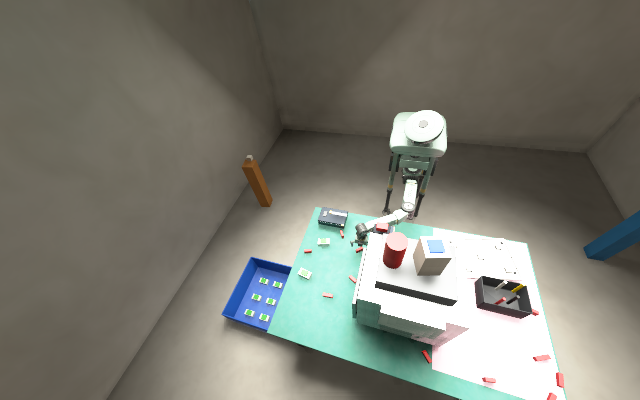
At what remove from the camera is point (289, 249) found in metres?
2.72

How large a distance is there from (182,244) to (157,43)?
186.1cm

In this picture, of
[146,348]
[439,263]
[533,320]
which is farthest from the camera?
[146,348]

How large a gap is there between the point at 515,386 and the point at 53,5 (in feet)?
10.79

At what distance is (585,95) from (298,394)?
4241 millimetres

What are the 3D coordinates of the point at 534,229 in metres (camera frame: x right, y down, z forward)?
(2.292, 0.315, 2.532)

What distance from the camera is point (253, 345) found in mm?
2139

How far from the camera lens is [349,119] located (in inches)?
148.59

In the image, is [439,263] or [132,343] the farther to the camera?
[132,343]

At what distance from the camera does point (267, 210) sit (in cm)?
312.9

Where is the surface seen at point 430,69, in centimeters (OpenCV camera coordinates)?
(136.0, -160.6, 291.5)

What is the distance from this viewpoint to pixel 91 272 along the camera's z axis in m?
1.76

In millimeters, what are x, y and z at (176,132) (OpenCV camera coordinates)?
(-1364, -642, 2252)

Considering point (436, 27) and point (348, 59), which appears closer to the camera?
point (436, 27)

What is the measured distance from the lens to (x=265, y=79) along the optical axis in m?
3.53

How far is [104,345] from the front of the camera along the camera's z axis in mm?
1927

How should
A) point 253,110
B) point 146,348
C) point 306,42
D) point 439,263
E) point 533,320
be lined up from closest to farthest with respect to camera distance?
point 439,263, point 533,320, point 146,348, point 306,42, point 253,110

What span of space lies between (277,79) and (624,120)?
14.064 feet

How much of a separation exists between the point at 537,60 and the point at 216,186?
3862mm

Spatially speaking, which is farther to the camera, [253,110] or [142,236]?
[253,110]

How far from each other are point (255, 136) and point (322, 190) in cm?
130.8

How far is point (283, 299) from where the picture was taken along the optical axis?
1.64 meters

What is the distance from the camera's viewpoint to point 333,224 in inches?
74.77
